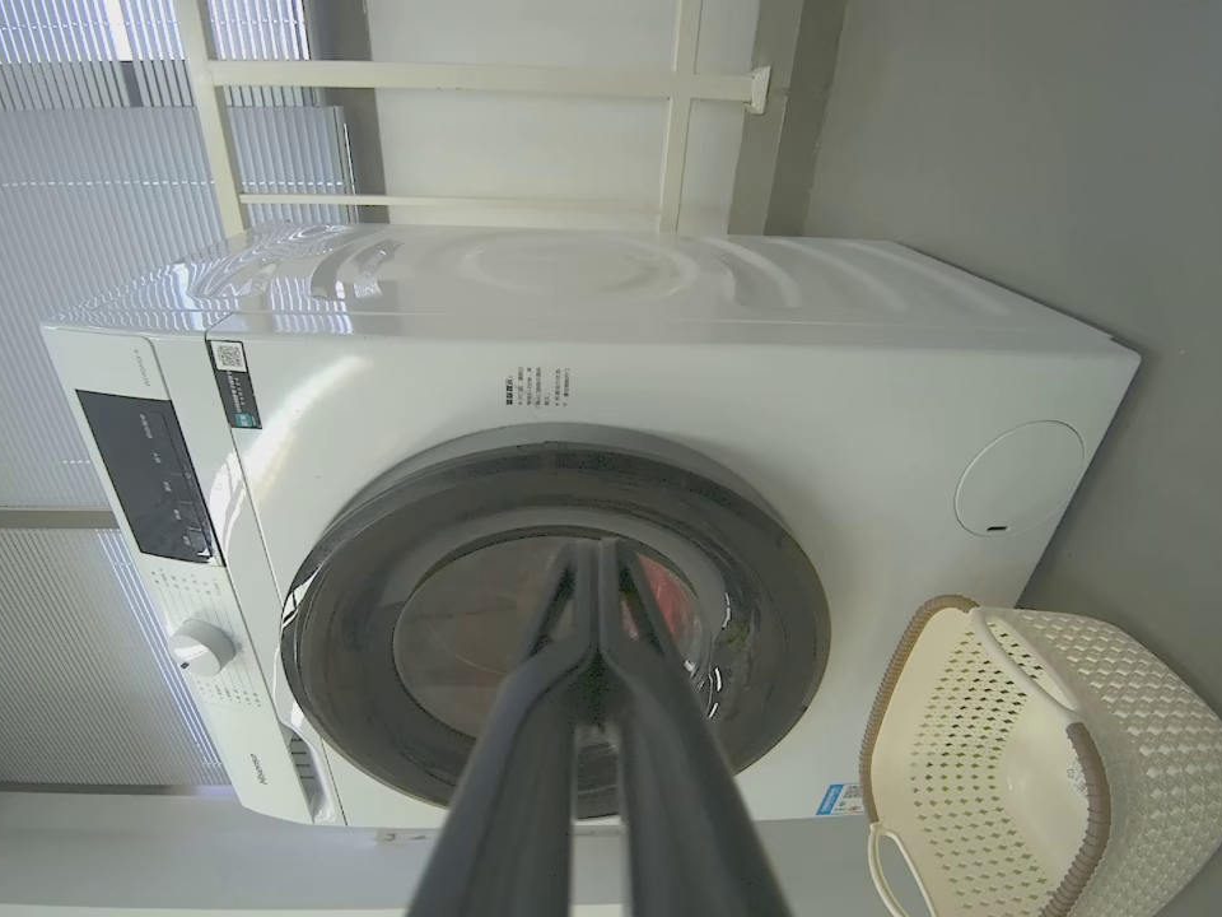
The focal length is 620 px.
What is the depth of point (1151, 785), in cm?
32.7
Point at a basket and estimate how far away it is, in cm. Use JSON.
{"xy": [1055, 778], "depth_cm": 51.6}
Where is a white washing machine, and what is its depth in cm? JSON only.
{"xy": [393, 403], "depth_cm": 41.2}
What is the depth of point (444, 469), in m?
0.40
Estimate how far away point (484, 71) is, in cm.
88.8
